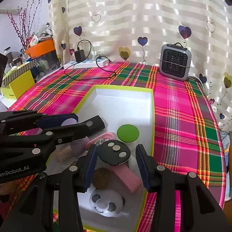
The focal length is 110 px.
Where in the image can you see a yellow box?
(19, 85)

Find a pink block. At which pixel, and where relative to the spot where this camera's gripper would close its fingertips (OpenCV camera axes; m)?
(127, 178), offset (0.013, 0.035, -0.010)

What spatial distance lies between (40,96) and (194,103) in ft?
1.716

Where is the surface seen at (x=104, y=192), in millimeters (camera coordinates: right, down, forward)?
(-15, 98, 116)

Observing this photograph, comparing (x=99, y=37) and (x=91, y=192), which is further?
(x=99, y=37)

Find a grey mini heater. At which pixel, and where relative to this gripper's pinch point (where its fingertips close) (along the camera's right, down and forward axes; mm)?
(175, 61), offset (213, -238, 191)

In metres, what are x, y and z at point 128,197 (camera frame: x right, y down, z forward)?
(0.017, 0.108, 0.117)

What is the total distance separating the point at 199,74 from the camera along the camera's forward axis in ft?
1.225

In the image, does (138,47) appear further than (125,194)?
Yes

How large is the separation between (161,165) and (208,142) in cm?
17.8

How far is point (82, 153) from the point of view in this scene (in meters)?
0.164

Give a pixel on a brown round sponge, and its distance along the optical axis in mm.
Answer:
(101, 177), 123 mm

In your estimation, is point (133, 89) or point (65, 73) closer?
point (133, 89)

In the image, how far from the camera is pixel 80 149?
0.535 feet

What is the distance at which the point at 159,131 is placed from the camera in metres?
0.198

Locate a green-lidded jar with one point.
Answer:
(128, 133)

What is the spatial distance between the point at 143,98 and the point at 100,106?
0.108 m

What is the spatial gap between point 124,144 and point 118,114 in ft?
0.315

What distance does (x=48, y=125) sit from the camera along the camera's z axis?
123mm

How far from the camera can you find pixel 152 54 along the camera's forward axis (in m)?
0.437

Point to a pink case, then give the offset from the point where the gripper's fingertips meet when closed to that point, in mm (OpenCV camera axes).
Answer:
[98,139], offset (-28, -4, 40)

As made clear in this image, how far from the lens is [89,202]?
0.355ft

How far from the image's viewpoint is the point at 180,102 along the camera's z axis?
0.855ft
